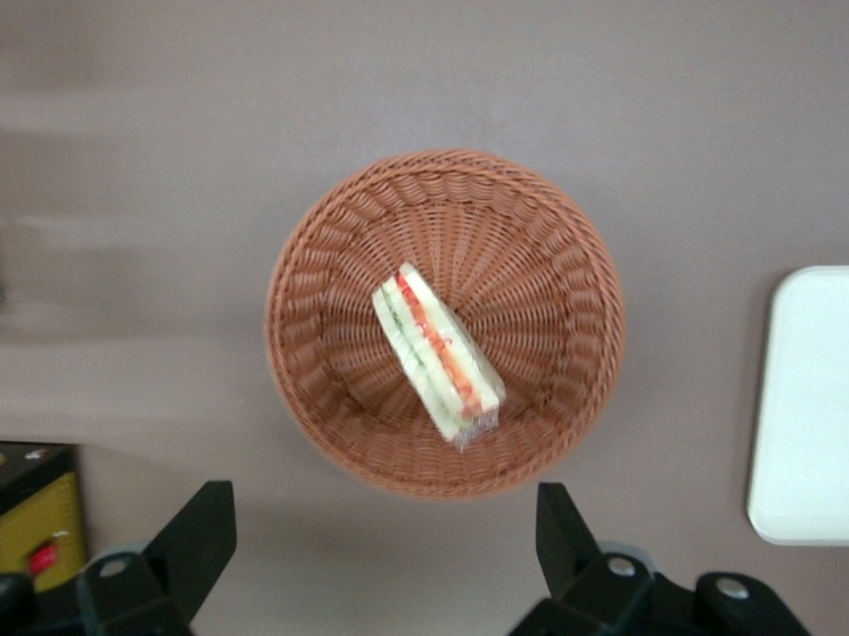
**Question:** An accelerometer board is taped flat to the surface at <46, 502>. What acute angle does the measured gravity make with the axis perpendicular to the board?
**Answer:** 88 degrees.

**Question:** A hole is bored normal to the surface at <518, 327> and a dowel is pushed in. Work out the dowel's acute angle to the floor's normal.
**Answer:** 4 degrees.

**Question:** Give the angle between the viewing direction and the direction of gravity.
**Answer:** 11 degrees.

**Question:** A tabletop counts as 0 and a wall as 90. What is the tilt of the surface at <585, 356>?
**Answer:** 64 degrees.

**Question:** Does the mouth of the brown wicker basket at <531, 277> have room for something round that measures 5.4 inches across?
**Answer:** Yes.

